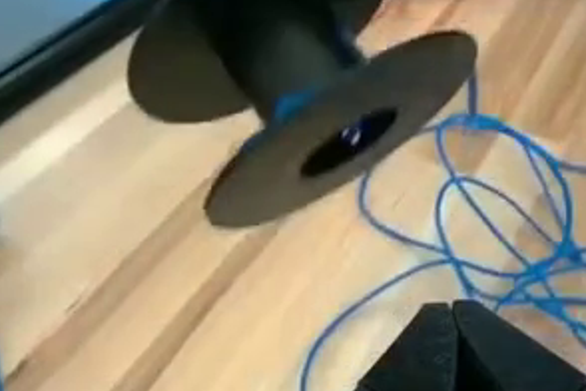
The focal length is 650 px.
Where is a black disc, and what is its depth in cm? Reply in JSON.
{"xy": [367, 110], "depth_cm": 12.6}
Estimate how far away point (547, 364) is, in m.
0.078
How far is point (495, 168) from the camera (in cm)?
37.2
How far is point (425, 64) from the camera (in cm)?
13.0
